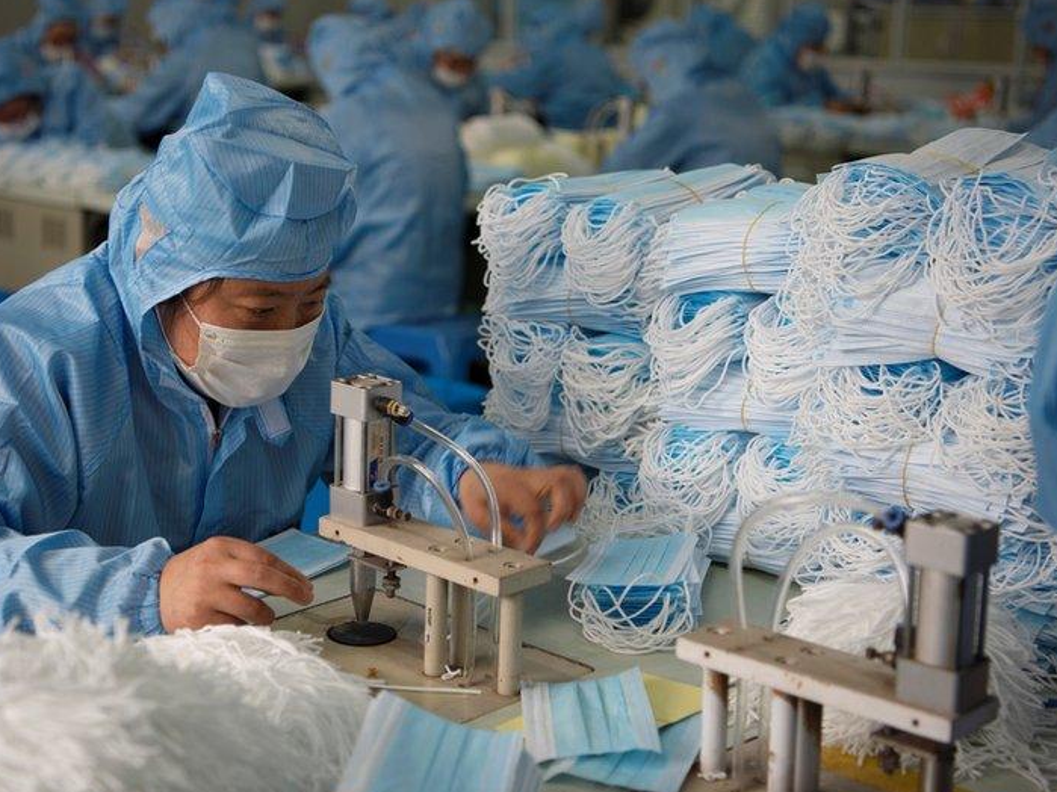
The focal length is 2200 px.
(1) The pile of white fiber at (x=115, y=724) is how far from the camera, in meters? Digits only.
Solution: 1.623
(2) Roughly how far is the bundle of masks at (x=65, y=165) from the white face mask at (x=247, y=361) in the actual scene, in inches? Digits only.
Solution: 105.7
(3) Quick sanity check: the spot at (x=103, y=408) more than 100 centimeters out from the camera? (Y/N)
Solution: Y
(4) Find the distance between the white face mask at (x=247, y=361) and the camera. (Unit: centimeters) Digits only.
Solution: 220.6
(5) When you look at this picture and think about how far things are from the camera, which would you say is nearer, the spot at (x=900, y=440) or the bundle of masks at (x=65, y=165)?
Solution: spot at (x=900, y=440)
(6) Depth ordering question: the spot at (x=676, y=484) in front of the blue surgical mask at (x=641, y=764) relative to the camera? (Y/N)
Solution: N
